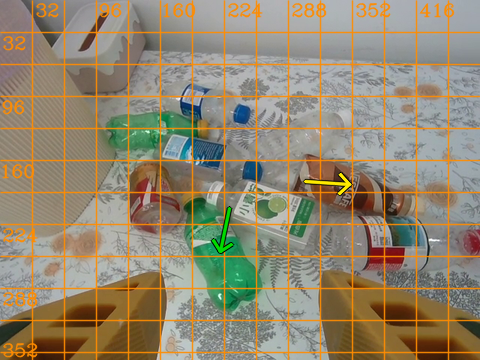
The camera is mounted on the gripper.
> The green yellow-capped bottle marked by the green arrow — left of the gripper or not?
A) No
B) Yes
B) Yes
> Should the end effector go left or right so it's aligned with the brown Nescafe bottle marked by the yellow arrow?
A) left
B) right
B) right
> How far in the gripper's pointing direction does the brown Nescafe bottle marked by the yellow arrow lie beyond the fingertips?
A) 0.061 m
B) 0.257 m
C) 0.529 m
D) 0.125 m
B) 0.257 m
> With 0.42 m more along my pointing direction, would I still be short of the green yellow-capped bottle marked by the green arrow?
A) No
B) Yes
A) No
